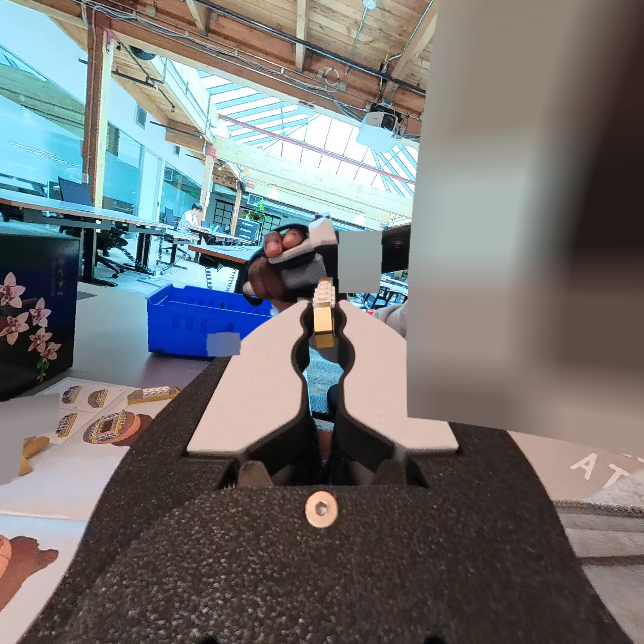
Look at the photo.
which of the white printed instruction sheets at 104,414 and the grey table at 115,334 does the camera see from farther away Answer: The grey table.
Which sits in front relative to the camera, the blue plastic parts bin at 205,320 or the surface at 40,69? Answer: The blue plastic parts bin at 205,320.
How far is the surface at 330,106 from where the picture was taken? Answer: 12.6 ft.
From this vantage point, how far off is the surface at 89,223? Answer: 7.7 ft.
